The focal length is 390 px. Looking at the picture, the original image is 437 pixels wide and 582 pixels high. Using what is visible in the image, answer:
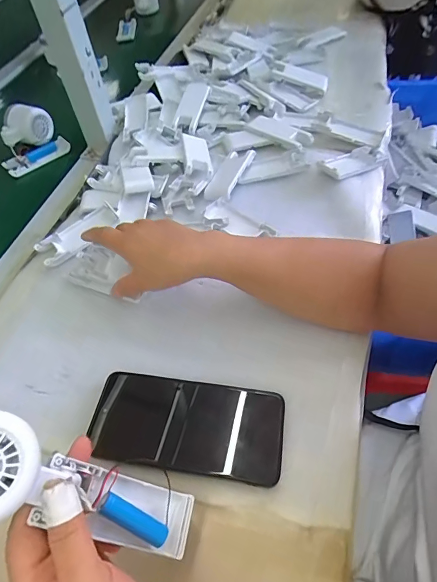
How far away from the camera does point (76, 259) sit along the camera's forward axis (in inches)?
18.33

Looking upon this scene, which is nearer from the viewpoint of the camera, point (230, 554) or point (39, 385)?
point (230, 554)

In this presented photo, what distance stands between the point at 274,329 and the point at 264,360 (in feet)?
0.113

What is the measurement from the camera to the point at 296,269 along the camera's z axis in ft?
1.178

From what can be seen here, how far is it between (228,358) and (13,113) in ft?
1.764

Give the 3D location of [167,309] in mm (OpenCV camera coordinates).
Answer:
(-55, 20, 425)

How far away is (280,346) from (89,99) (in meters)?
0.454

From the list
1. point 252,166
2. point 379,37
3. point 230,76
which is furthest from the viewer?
point 379,37

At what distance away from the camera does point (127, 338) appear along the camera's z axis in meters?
0.403

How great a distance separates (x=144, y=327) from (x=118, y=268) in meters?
0.074

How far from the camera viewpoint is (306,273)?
0.360m

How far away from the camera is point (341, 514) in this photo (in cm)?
30.4

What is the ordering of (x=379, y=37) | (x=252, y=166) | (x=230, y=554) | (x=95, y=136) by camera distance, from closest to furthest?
1. (x=230, y=554)
2. (x=252, y=166)
3. (x=95, y=136)
4. (x=379, y=37)

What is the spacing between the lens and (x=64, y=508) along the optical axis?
21.3 cm

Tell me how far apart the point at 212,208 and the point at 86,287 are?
0.608 ft

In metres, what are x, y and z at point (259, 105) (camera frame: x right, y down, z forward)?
(0.067, -0.301, 0.637)

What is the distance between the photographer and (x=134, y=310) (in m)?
0.422

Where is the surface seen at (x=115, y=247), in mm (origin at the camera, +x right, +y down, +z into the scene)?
(-103, -44, 391)

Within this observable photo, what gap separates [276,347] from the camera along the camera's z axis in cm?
38.5

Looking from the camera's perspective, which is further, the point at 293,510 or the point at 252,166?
the point at 252,166

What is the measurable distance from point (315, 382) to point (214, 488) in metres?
0.129

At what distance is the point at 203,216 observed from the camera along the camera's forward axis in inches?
19.40

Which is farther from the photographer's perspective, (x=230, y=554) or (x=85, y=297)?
(x=85, y=297)
